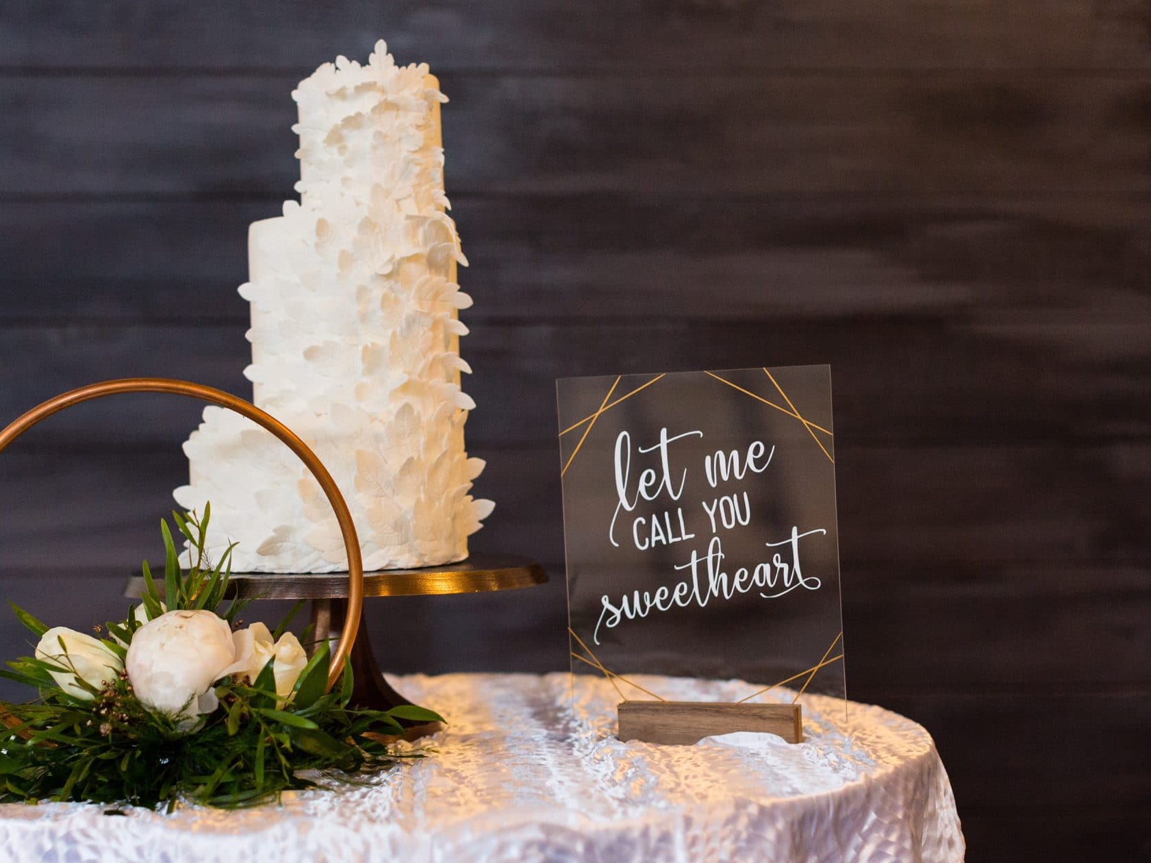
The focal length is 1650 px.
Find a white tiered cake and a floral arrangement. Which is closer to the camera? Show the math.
White tiered cake: at (352, 342), depth ~ 129.7 cm
Floral arrangement: at (172, 707), depth ~ 111.1 cm
Depths: 111.1 < 129.7
Closer to the camera: floral arrangement
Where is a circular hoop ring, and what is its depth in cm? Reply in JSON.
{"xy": [98, 394], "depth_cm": 116.7}
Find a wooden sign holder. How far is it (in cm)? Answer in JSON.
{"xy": [704, 720], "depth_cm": 127.5}
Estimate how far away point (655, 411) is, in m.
1.309
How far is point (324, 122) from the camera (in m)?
1.330
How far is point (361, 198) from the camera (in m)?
1.315
